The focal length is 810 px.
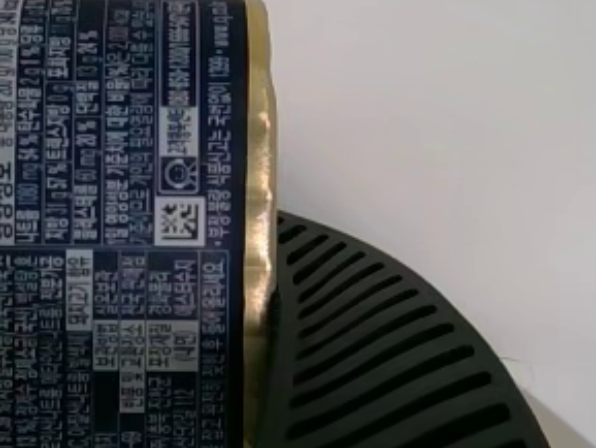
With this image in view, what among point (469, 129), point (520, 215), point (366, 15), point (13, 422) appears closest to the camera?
point (13, 422)

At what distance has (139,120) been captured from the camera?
0.337 ft

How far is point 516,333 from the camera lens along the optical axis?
1.058 m

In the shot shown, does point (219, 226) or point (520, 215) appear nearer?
point (219, 226)

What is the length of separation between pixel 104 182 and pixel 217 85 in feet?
0.064

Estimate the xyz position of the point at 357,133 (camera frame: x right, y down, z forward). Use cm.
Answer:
(5.1, -8.3, 75.2)

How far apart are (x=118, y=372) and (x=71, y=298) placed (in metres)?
0.012

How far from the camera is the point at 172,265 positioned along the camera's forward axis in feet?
0.341

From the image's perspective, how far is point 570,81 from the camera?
2.246 feet

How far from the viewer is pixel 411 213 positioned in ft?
2.819

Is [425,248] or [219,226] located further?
[425,248]

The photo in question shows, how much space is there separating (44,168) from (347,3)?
560 millimetres

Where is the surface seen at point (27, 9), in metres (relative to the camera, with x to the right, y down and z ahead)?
(-0.035, -0.028, 0.101)

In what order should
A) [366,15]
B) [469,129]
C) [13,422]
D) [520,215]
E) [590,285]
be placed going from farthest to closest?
[590,285], [520,215], [469,129], [366,15], [13,422]

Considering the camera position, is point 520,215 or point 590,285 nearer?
point 520,215

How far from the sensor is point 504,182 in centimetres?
80.3

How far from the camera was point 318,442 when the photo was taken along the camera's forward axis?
0.280 ft

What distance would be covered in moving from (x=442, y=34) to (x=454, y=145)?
13.4cm

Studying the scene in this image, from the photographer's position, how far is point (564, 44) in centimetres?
65.3

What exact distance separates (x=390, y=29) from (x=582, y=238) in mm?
349

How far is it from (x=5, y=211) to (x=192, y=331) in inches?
1.14

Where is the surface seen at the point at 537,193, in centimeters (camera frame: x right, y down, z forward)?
(22.3, -3.0, 81.3)

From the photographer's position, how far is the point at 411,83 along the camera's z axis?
696mm
